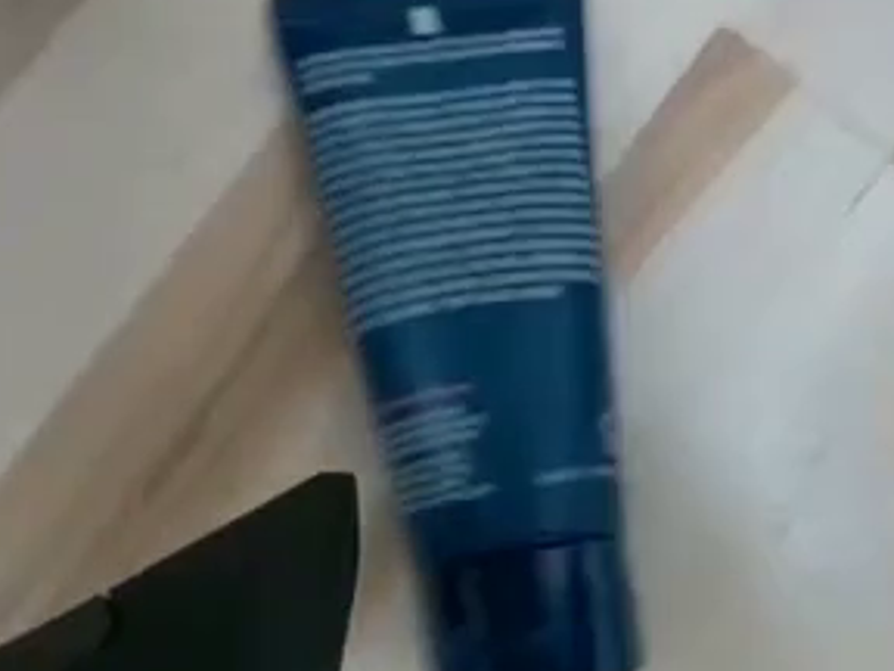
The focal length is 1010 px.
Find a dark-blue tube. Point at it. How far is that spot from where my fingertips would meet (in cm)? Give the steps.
Where the fingertips would meet: pixel (639, 515), depth ≈ 10.9 cm
Dark-blue tube: pixel (433, 60), depth ≈ 13.5 cm
Forward = object depth − fingertip depth = 13.5 − 10.9 = 2.6 cm
Right of the fingertips ≈ -2.5 cm
Down from the fingertips ≈ -5.6 cm
Total distance = √(forward² + right² + down²) = √(2.6² + (-2.5)² + (-5.6)²) = 6.7 cm
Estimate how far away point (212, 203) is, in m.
0.14
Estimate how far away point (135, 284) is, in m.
0.14
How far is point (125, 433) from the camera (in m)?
0.14
